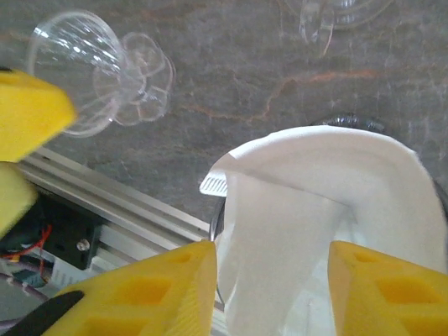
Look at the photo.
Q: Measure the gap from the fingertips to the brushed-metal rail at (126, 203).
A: 0.325 meters
